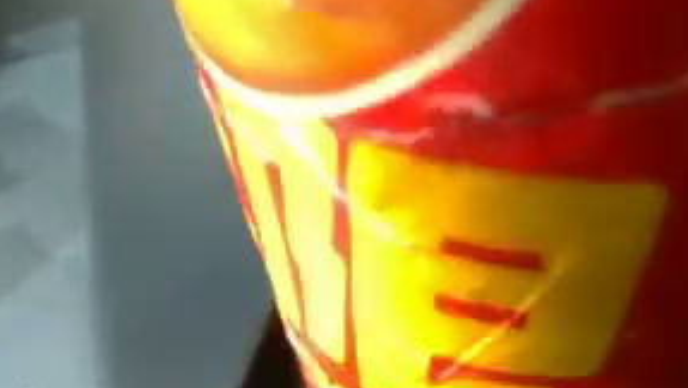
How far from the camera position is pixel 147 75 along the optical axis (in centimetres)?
27.3

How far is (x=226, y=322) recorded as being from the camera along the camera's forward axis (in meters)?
0.209

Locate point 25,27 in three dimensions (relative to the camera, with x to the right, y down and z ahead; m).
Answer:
(-0.111, -0.058, 0.296)

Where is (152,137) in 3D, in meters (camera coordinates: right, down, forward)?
(-0.059, -0.017, 0.254)

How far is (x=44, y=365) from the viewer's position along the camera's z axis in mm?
206

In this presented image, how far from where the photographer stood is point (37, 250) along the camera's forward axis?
229 mm

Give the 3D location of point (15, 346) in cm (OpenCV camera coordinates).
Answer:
(-8.4, 4.0, 21.0)

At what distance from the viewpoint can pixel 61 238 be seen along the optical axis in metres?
0.232

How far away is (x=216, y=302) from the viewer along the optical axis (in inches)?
8.38

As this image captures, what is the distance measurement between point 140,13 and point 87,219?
94mm

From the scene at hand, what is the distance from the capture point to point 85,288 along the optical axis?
0.220 metres

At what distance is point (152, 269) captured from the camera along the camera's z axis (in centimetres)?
22.2

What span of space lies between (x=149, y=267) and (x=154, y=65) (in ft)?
0.273

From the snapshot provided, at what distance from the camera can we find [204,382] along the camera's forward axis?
0.199 metres
